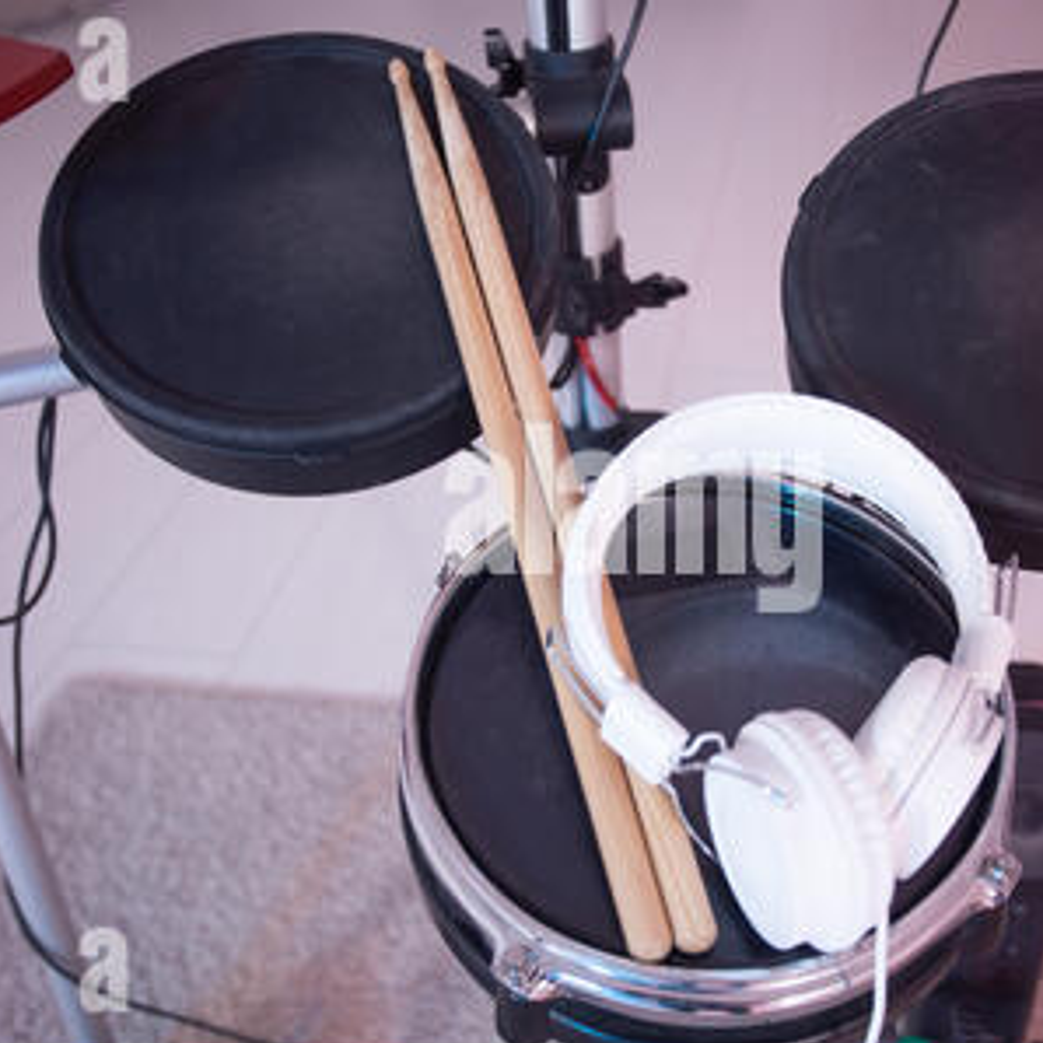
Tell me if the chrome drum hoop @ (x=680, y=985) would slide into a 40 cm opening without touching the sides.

Yes.

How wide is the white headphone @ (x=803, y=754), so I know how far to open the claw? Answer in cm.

19

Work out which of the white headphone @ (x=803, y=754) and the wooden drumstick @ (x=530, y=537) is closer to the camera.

white headphone

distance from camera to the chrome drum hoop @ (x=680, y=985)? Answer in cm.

63

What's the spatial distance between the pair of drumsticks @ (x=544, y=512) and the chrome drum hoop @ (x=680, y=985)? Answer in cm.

20

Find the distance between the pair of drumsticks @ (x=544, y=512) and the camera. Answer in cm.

71

